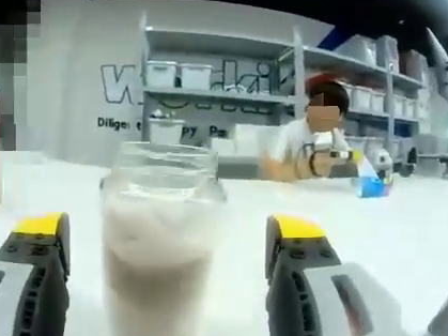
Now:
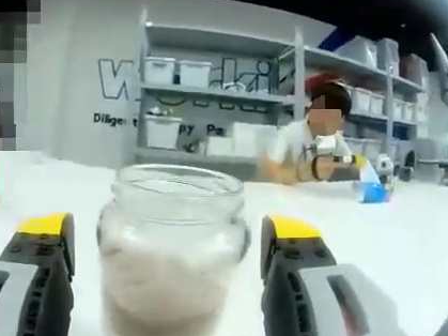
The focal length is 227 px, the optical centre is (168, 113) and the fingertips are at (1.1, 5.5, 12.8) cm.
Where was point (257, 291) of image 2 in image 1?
[261, 290]
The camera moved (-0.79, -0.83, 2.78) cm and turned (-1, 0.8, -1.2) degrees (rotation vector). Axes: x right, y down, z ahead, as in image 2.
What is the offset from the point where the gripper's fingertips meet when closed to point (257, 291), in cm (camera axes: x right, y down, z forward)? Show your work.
Match in image 1: (261, 290)
Lens distortion: too large to triangulate
Depth ≈ 19.1 cm
Right of the camera ≈ 10.5 cm
Down from the camera ≈ 21.1 cm
Offset = (right, down, depth) - fingertips = (10.5, 21.1, 19.1) - (1.1, 5.5, 12.8) = (9.4, 15.6, 6.3) cm
Between the fingers? no
